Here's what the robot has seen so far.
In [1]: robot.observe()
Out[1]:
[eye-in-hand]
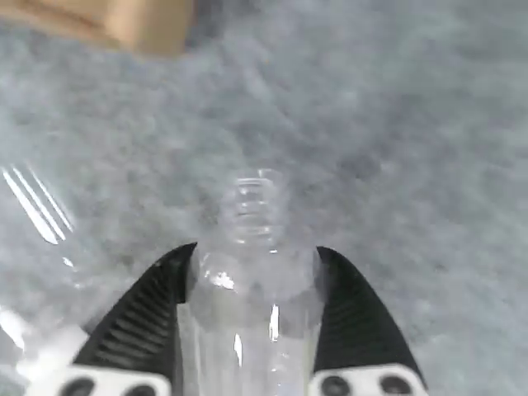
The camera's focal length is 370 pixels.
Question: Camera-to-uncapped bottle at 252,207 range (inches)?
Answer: approximately 5.2 in

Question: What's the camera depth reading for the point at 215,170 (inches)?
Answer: approximately 5.1 in

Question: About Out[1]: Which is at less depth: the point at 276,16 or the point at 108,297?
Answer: the point at 276,16

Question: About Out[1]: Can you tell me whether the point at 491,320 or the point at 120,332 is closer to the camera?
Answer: the point at 120,332

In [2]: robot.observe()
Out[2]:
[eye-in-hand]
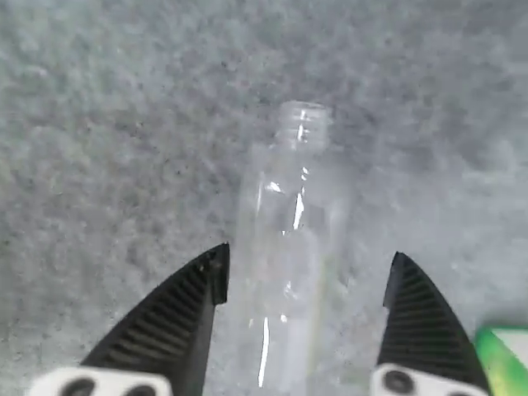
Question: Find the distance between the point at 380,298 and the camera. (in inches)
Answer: approximately 7.5 in

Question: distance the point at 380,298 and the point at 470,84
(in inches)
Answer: approximately 4.3 in

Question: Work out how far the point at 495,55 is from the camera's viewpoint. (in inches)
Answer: approximately 6.2 in

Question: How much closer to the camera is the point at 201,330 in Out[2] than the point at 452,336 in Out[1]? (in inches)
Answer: 2.6 in

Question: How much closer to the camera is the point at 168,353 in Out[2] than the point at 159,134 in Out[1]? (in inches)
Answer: 1.6 in

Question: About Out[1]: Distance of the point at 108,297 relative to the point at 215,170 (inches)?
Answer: approximately 2.7 in

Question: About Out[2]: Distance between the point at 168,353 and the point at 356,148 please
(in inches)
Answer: approximately 4.5 in

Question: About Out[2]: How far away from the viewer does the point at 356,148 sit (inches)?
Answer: approximately 6.4 in

